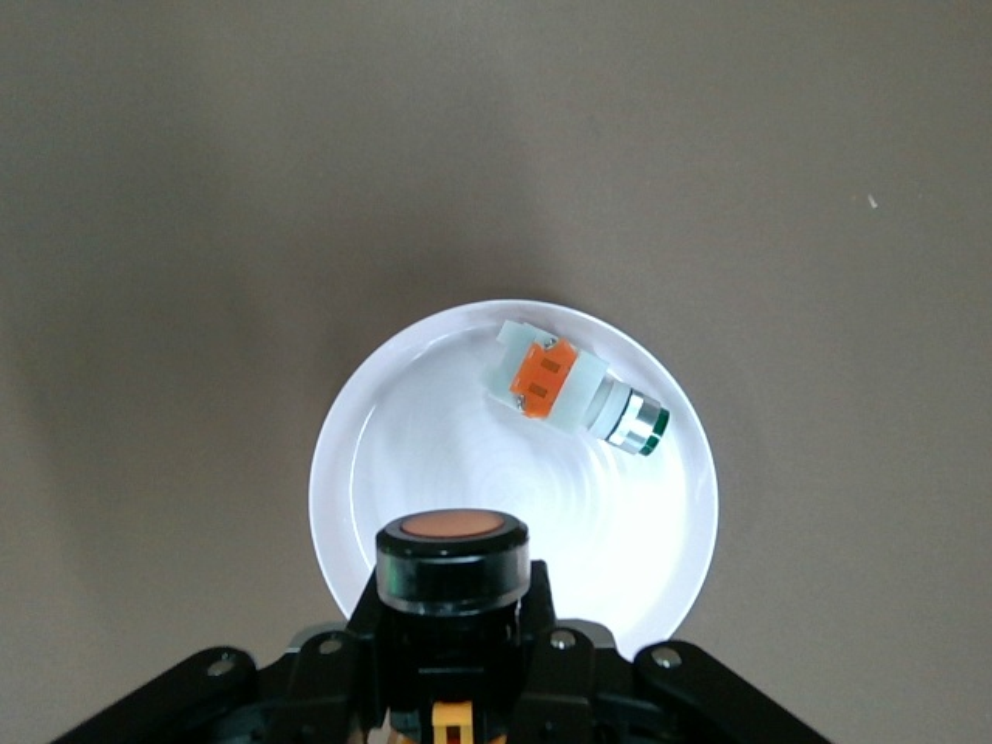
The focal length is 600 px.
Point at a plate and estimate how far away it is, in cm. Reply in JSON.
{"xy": [414, 434], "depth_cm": 28.7}
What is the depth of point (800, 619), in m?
0.280
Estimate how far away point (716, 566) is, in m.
0.282
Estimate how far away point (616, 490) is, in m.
0.282
